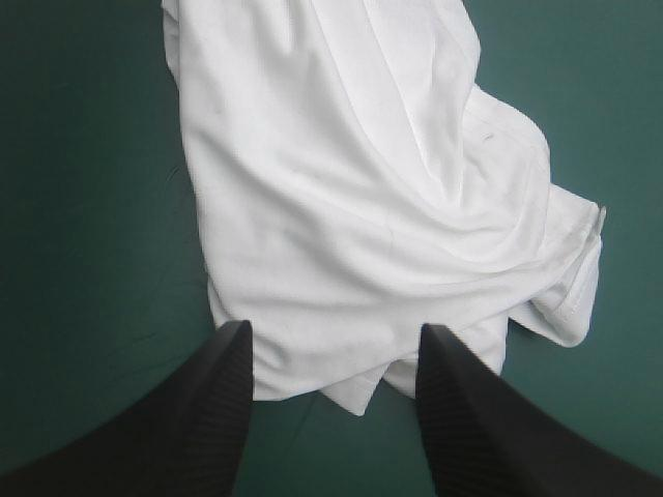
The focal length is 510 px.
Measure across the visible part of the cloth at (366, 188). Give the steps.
Actual size ≈ 23.6 cm
Endpoints: (198, 218), (548, 156)
Size in pixels = √((548 - 198)² + (218 - 156)²) = 355 px
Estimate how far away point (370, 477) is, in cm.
31.8
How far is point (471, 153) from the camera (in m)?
0.34
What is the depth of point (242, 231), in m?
0.30
